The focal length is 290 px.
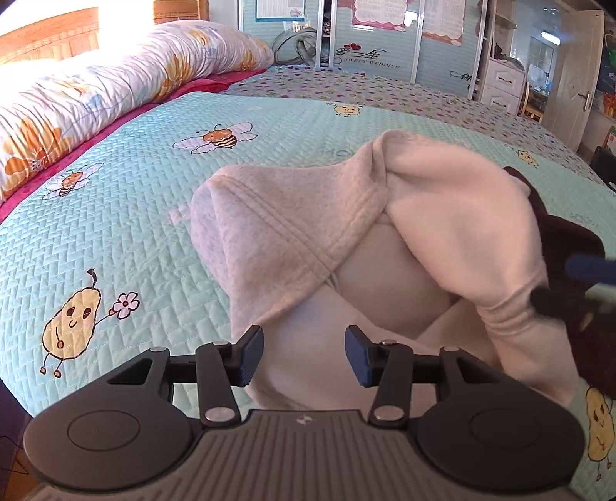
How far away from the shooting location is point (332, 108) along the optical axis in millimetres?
716

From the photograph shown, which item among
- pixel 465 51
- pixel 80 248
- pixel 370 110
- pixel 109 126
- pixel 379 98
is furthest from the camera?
pixel 465 51

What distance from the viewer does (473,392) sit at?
0.200ft

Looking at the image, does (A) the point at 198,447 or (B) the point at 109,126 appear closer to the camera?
(A) the point at 198,447

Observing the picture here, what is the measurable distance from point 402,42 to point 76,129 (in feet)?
7.516

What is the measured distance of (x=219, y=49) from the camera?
0.822 meters

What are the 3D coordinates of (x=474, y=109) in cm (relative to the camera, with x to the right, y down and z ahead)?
(79.7, -70.2, 100.6)

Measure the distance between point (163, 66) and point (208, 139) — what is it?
1.297 ft

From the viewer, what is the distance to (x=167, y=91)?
0.711 m

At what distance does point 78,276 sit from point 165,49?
30.16 inches

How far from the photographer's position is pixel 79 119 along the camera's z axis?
43.2 cm

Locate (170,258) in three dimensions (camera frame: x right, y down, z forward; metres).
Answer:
(-0.149, -0.003, 0.297)

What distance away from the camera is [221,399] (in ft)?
0.213

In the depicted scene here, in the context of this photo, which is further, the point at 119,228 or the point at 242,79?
the point at 242,79

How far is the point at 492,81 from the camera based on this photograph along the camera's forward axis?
1.609m

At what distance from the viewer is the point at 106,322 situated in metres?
0.227

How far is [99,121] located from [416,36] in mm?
2276

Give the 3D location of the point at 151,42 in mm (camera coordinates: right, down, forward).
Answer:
(-464, -669, 590)

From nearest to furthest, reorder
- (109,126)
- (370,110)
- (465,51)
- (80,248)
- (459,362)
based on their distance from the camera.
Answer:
1. (459,362)
2. (80,248)
3. (109,126)
4. (370,110)
5. (465,51)

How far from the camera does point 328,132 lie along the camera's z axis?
1.911ft

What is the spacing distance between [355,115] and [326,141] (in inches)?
8.61

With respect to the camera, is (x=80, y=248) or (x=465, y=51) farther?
(x=465, y=51)

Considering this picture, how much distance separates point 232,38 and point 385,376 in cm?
129.5
